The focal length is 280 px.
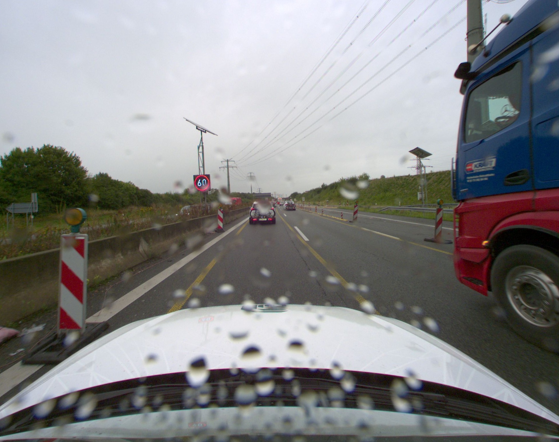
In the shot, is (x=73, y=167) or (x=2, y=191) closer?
(x=2, y=191)

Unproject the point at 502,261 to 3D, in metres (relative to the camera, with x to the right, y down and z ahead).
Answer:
(2.58, 0.45, 3.47)

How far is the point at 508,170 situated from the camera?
329cm

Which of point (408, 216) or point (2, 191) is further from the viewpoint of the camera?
point (2, 191)

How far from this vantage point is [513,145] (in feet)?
10.5

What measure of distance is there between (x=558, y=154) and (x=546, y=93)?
591mm

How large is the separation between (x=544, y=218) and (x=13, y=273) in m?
6.23

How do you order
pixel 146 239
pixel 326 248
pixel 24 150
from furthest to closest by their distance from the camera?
pixel 24 150 > pixel 326 248 > pixel 146 239

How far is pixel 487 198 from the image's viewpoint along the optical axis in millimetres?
3720

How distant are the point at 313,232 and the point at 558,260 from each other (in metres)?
10.8

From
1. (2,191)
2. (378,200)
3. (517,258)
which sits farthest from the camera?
(378,200)

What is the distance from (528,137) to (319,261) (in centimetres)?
479

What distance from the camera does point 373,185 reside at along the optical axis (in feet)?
224

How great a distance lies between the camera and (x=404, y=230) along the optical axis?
13854 millimetres

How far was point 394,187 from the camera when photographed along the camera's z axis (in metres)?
60.4

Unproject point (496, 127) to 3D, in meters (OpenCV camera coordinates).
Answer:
(2.59, -1.13, 3.45)

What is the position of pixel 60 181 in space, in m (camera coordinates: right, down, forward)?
(-35.97, -6.33, 42.38)

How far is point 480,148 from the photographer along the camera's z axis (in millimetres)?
3659

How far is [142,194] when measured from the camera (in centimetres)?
6150

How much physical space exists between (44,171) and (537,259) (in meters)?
55.6

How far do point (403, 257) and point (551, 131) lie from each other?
500cm

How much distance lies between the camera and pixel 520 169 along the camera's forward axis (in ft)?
10.3
